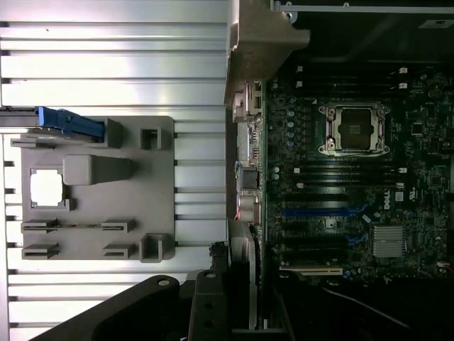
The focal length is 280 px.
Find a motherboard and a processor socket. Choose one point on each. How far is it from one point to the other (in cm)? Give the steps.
Motherboard: pixel (358, 149), depth ≈ 39.0 cm
Processor socket: pixel (355, 124), depth ≈ 38.9 cm
Difference across the image ≈ 3.5 cm
Depth difference = 39.0 - 38.9 = 0.1 cm
Total distance = √(difference across the image² + depth difference²) = √(3.5² + 0.1²) = 3.5 cm
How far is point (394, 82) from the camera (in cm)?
38.6
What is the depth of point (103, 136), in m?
0.365
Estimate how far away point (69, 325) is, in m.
0.076
